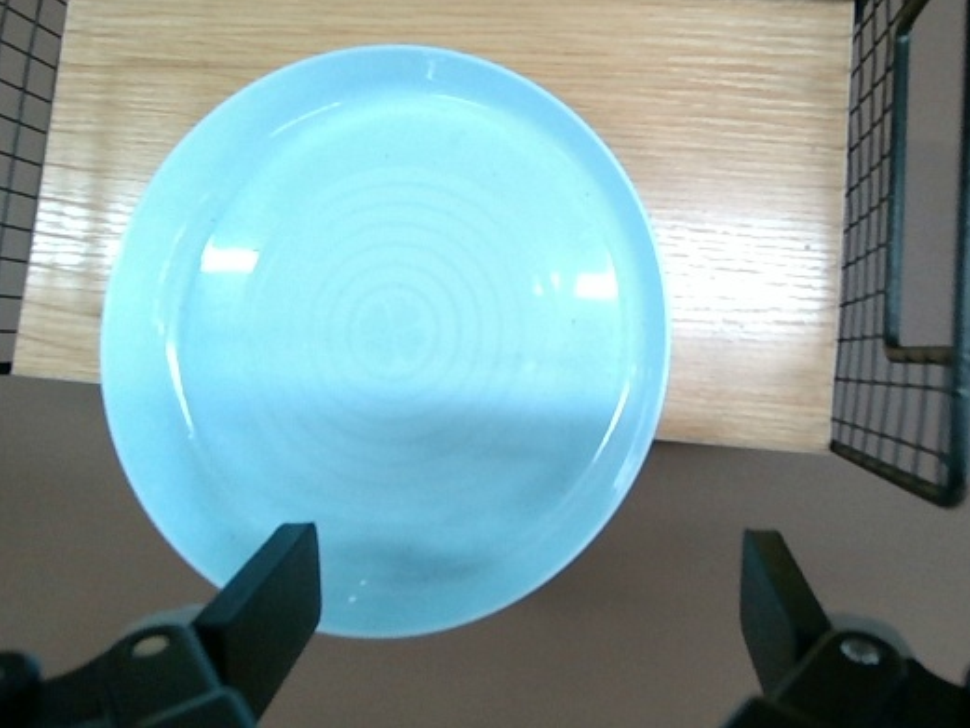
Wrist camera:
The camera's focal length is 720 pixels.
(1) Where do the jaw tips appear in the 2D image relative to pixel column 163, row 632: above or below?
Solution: above
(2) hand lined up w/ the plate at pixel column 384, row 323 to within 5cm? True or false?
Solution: false
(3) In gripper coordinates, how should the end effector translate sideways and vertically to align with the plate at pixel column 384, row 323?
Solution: left 5.6cm / up 3.7cm
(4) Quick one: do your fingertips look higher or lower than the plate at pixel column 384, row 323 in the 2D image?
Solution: lower
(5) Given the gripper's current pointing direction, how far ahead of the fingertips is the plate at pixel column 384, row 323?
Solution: roughly 8.4cm
